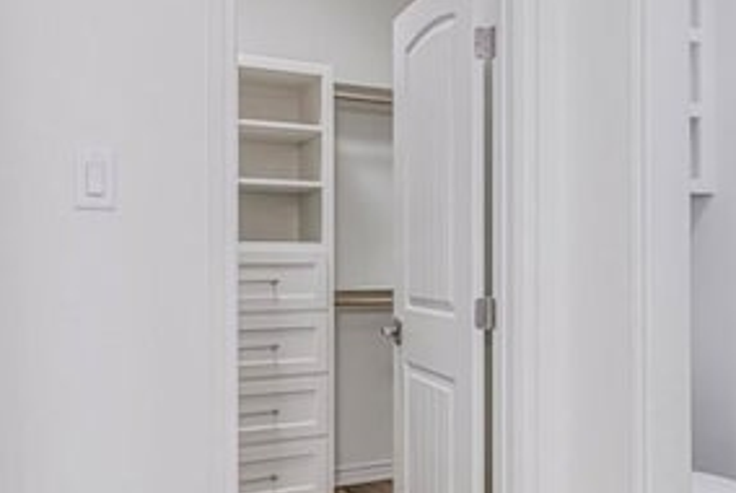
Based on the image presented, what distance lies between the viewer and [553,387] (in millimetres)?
2074

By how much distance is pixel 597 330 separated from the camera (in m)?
1.96

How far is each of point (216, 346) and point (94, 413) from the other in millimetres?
263

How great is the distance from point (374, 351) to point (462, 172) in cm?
215

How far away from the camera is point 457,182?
2.31 m

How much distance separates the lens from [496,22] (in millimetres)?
2149

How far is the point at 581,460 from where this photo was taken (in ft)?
6.61

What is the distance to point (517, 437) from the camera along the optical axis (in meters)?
2.04

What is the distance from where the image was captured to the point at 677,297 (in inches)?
71.8

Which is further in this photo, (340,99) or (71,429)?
(340,99)

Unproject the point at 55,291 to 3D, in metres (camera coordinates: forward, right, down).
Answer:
(1.64, -0.59, 0.09)

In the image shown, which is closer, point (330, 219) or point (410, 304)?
point (410, 304)

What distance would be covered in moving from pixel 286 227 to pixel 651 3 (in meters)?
2.64

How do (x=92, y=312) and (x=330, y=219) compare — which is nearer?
(x=92, y=312)

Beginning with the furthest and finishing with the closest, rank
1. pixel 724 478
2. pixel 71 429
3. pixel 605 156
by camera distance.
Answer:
pixel 724 478
pixel 605 156
pixel 71 429

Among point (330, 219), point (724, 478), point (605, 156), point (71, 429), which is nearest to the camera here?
point (71, 429)

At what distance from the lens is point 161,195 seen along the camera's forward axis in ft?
5.62

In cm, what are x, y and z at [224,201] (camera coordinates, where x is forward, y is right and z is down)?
(175, -29, -9)

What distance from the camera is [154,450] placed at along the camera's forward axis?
5.56 feet

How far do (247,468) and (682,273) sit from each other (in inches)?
90.0

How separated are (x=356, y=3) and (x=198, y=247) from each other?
2.84m

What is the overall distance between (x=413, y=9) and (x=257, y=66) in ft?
4.02

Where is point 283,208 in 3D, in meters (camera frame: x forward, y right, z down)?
(4.20, -0.41, -0.19)
